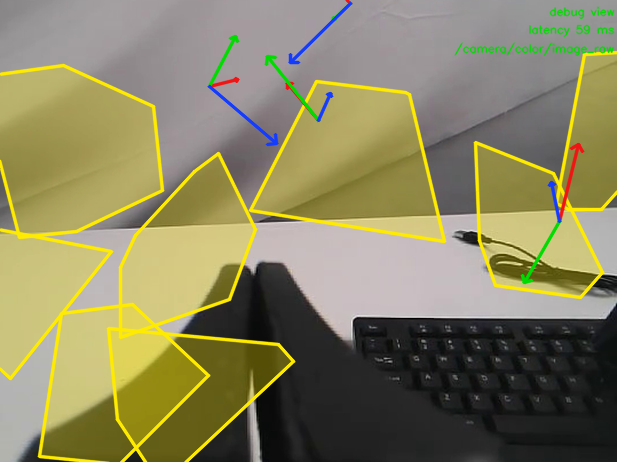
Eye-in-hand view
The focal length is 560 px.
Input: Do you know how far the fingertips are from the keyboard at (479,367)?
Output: approximately 26 cm
